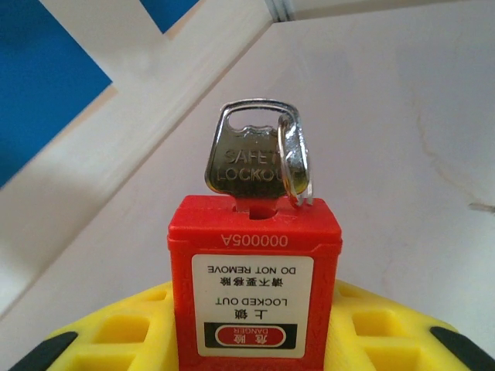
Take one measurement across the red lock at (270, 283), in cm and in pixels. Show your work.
Actual size ≈ 3.7 cm
Endpoints: (173, 283), (333, 283)
Size in the image = 333 − 173 = 160 px
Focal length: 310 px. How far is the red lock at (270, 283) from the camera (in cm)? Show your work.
Distance from the camera = focal length × actual size / size in the image = 310 × 3.7 / 160 = 7.2 cm
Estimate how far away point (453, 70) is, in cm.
34.9
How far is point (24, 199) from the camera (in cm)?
44.3
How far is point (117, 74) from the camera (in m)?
0.489
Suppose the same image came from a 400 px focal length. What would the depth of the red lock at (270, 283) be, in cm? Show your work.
Distance from the camera = focal length × actual size / size in the image = 400 × 3.7 / 160 = 9.2 cm
